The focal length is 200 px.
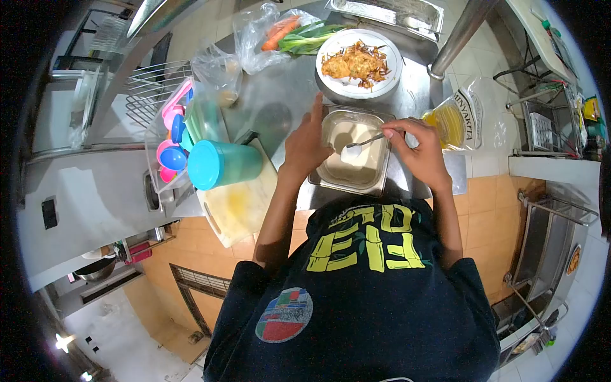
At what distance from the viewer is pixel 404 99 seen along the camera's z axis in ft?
1.38

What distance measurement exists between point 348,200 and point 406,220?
0.21m

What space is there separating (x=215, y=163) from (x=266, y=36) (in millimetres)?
425

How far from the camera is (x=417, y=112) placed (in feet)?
1.37

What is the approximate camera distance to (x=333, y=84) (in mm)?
444

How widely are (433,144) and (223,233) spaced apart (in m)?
0.66

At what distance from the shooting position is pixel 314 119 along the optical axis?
14.45 inches

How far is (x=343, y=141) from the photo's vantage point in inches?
18.02

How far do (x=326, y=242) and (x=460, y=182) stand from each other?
1.304ft

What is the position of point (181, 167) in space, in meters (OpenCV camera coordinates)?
(-0.458, -0.087, 0.544)

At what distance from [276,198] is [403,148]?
0.793 ft

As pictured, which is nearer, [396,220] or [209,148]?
[396,220]

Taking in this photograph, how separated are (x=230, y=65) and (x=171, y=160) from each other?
351 mm

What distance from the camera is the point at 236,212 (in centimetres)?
59.0

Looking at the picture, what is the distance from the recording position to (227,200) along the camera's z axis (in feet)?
1.94

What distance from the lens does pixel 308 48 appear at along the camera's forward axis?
1.473 ft

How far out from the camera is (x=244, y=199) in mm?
574

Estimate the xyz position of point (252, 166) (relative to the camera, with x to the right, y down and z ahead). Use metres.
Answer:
(-0.168, -0.071, 0.496)

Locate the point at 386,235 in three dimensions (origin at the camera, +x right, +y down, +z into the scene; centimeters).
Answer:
(10.7, 6.4, 27.7)
